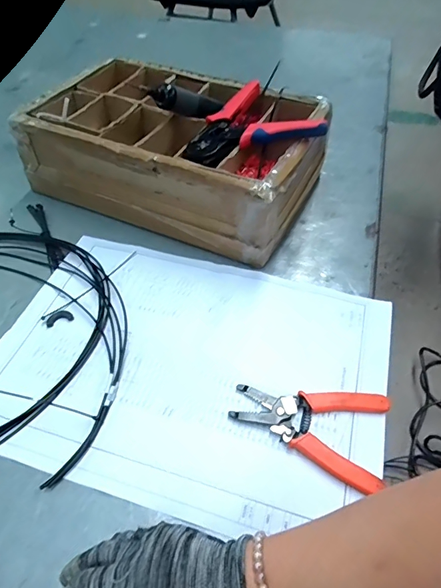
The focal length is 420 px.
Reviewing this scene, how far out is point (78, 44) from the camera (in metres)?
1.153

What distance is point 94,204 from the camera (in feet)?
2.018

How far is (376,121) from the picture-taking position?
2.744 ft

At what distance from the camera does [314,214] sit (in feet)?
2.032

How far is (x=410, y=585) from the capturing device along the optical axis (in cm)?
22.9

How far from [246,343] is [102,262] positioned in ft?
0.747

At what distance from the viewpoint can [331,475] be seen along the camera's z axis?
0.375 m

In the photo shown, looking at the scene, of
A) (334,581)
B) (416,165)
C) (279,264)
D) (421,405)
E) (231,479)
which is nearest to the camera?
(334,581)

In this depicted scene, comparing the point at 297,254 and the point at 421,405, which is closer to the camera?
the point at 297,254

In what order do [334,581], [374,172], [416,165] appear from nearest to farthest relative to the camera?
[334,581] < [374,172] < [416,165]

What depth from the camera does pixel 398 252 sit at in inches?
48.08

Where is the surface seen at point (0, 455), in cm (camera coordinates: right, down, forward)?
(-20.8, 15.2, 39.2)

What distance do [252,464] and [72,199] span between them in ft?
1.528

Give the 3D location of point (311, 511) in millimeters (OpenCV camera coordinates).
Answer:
(78, 187, 358)

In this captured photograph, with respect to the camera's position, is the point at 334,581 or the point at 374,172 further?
the point at 374,172

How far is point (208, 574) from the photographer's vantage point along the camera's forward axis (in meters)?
0.272

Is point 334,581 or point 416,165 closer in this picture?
point 334,581

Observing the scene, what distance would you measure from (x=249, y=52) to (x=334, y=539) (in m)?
1.293

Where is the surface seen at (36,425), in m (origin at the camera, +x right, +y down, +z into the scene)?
(-0.181, 0.130, 0.409)

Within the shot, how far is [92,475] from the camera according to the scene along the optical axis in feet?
1.236

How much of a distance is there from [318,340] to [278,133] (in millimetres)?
267

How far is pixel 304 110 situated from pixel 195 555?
58.0 centimetres

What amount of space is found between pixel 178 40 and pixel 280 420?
1259 millimetres
